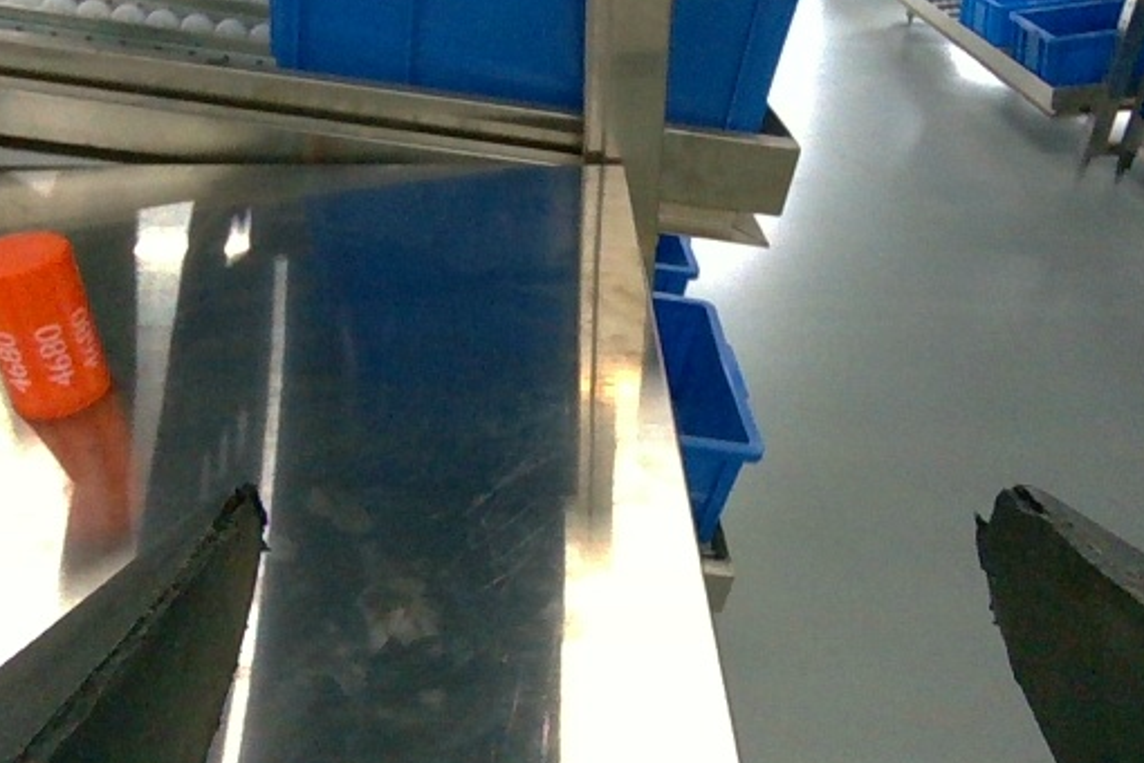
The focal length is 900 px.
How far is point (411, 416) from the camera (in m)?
0.46
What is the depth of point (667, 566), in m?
0.37
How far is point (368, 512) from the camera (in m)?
0.40
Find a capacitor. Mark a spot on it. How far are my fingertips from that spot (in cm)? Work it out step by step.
Where the fingertips would meet: at (617, 508), depth ≈ 10.1 cm
Capacitor: at (39, 324), depth ≈ 42.4 cm
Ahead = object depth - fingertip depth = 42.4 - 10.1 = 32.3 cm
Right of the fingertips ≈ -24.7 cm
Down from the fingertips ≈ -1.4 cm
Distance = √(ahead² + right² + down²) = √(32.3² + (-24.7)² + (-1.4)²) = 40.7 cm
